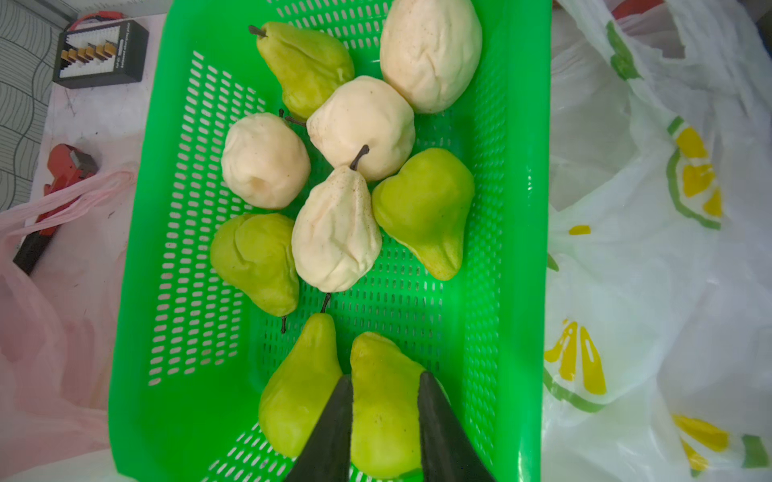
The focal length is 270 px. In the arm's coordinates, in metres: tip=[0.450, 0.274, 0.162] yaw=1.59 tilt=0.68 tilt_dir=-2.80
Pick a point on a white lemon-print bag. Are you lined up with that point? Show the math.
White lemon-print bag: pixel (660, 146)
Where the gripper would land if lowered straight down: (424, 331)
Error right in the image: about 0.143 m
Error up in the image: about 0.108 m
Image right, in the arm's axes = (cos(yaw), sin(yaw)) = (cos(1.59), sin(1.59)) = (-0.019, 1.000)
Image up, in the arm's axes = (-sin(yaw), cos(yaw)) = (-1.000, -0.019)
Move = error right * image right + error up * image up = 0.143 * (-0.019, 1.000) + 0.108 * (-1.000, -0.019) = (-0.111, 0.141) m
New position = tip + move = (0.450, 0.274) + (-0.111, 0.141) = (0.339, 0.415) m
Distance to move = sqrt((-0.111)^2 + 0.141^2) = 0.179 m
Lined up (within 0.02 m)? 0.179 >= 0.02, so no
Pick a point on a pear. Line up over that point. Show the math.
Pear: pixel (422, 201)
Where the gripper would land if lowered straight down: (424, 331)
Error right in the image: about 0.008 m
Error up in the image: about 0.084 m
Image right, in the arm's axes = (cos(yaw), sin(yaw)) = (cos(1.59), sin(1.59)) = (-0.019, 1.000)
Image up, in the arm's axes = (-sin(yaw), cos(yaw)) = (-1.000, -0.019)
Move = error right * image right + error up * image up = 0.008 * (-0.019, 1.000) + 0.084 * (-1.000, -0.019) = (-0.084, 0.006) m
New position = tip + move = (0.450, 0.274) + (-0.084, 0.006) = (0.366, 0.280) m
Distance to move = sqrt((-0.084)^2 + 0.006^2) = 0.084 m
Lined up already (within 0.02 m)? 0.084 >= 0.02, so no
